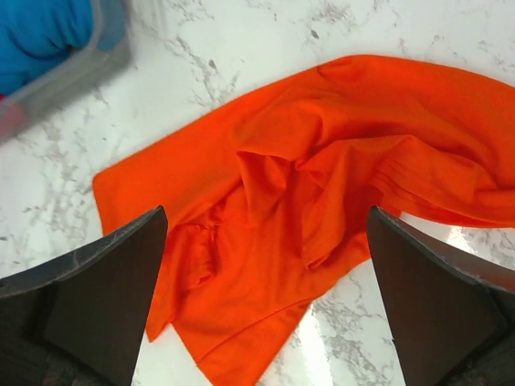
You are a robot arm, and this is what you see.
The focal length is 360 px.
What about the orange cloth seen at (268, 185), within 400 mm of the jaw tips? Reply YES or NO.

YES

